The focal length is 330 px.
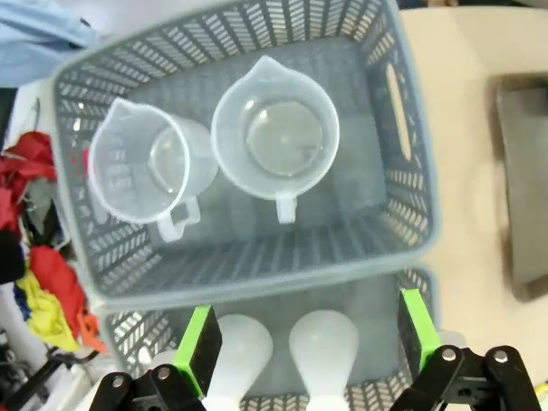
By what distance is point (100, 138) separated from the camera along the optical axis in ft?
0.82

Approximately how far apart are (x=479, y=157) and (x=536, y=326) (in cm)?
28.7

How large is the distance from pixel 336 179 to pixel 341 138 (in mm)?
44

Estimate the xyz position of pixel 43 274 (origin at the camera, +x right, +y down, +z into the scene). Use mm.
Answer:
(-1013, 297, 1175)

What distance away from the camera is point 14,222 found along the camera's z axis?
3.694 feet

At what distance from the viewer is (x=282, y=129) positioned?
346 millimetres

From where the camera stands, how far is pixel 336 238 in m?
0.31

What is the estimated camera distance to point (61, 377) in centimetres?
144.0

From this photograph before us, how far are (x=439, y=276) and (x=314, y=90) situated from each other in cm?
27.6

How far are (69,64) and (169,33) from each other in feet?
0.32

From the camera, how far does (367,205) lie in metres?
0.35

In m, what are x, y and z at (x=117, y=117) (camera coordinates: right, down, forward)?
(-0.132, -0.075, 0.250)

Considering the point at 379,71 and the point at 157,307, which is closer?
the point at 157,307

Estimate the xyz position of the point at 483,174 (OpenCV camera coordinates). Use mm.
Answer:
(251, -39, 339)

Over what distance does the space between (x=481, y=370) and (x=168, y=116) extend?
0.25 metres

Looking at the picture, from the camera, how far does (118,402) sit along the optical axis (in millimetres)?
81

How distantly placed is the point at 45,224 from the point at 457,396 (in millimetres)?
1553

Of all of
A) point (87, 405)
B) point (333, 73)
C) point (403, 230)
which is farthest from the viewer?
point (87, 405)

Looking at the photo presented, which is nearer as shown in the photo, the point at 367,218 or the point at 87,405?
the point at 367,218

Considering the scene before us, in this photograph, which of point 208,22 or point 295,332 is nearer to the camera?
point 208,22

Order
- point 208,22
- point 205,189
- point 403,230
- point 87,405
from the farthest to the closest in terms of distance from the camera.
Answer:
point 87,405, point 205,189, point 403,230, point 208,22

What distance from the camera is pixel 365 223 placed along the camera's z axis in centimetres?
33.2

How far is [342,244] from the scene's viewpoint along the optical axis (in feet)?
0.93
